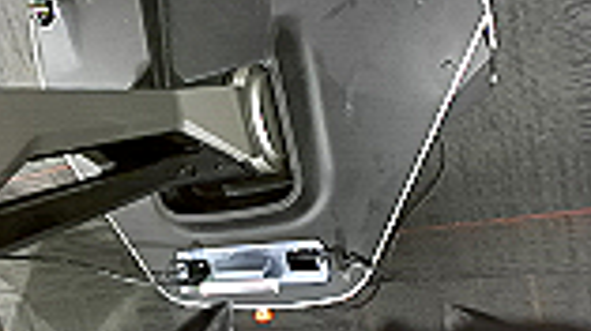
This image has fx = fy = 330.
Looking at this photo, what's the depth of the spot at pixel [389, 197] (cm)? 39 centimeters
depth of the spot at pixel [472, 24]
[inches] 13 inches
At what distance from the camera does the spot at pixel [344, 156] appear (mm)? 396 millimeters
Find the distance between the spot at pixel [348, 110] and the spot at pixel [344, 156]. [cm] 5 centimeters
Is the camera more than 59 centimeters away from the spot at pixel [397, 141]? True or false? false
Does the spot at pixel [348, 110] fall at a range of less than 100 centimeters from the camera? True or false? true
